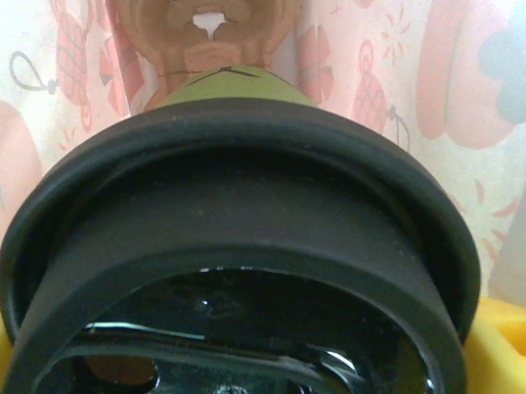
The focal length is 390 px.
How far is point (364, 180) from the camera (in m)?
0.061
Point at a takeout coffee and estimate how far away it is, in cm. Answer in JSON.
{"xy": [233, 218], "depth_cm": 5.1}
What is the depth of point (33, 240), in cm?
6.5
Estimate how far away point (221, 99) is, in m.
0.061
